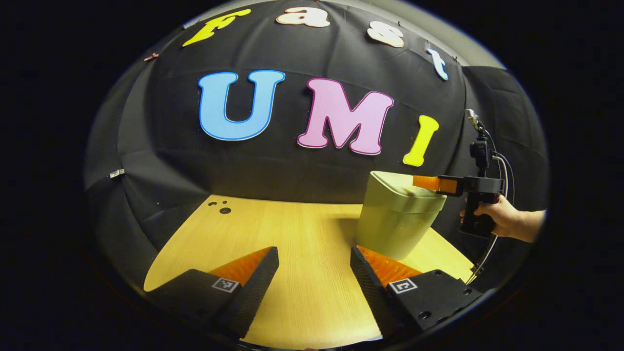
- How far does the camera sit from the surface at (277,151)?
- 57.4 cm
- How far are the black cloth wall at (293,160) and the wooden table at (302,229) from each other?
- 30.3 cm
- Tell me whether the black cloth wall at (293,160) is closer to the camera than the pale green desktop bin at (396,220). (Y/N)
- N
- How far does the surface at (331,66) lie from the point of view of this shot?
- 41.5 cm
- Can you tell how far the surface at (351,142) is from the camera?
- 58.0 cm
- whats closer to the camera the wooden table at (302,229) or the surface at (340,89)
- the surface at (340,89)
